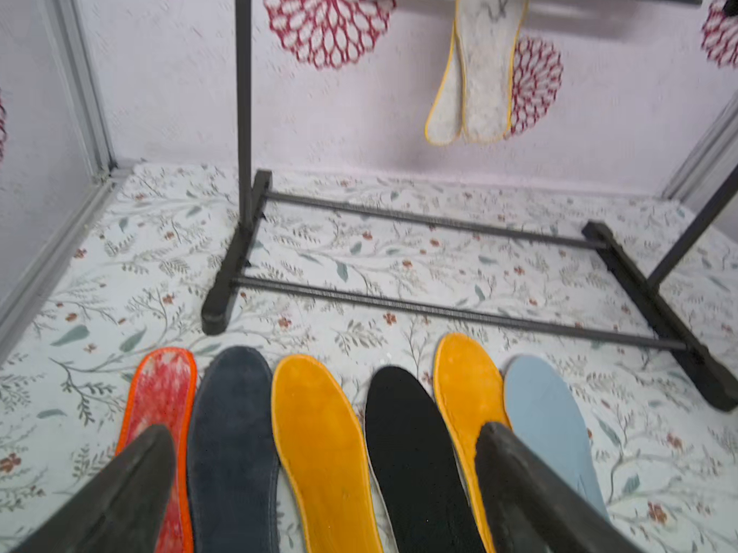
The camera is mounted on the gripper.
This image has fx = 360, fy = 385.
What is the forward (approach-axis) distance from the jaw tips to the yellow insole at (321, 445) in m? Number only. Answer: 0.139
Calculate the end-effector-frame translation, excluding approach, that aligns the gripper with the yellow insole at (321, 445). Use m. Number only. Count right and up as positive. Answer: (-0.011, -0.201)
